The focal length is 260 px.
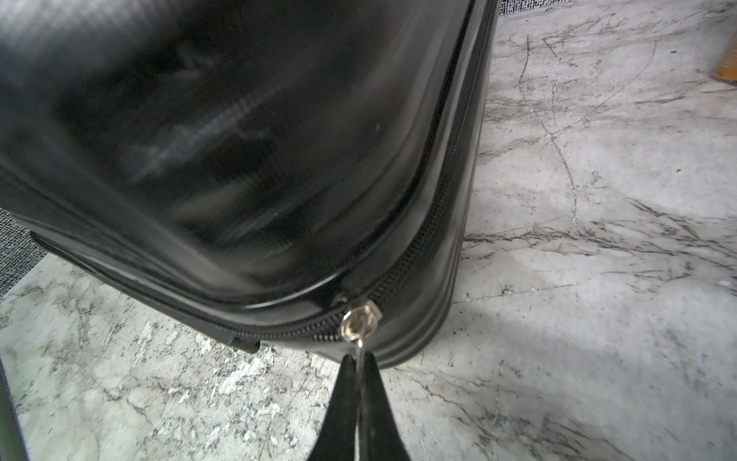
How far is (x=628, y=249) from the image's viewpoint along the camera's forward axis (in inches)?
6.78

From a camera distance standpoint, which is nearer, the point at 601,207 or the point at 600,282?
the point at 600,282

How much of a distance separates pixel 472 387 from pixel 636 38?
1.245 ft

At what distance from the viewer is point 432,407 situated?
16.2 cm

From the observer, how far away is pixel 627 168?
20.3 cm

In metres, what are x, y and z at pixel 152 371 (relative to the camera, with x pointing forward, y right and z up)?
(0.255, -0.205, -0.137)

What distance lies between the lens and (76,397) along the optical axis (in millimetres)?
271

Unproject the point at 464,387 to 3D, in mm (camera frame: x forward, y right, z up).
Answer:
(162, 66, -96)

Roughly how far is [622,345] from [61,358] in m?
0.55

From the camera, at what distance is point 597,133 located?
0.753ft

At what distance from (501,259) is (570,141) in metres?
0.13

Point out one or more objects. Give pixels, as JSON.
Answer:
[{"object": "zippers", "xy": [436, 227]}]

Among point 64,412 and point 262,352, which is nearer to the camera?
point 262,352

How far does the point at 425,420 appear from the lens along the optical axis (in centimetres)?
15.9

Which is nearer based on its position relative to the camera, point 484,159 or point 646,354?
point 646,354

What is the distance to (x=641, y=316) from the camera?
0.15 m

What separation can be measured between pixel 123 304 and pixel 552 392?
455 mm

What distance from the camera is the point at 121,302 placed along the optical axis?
336 millimetres
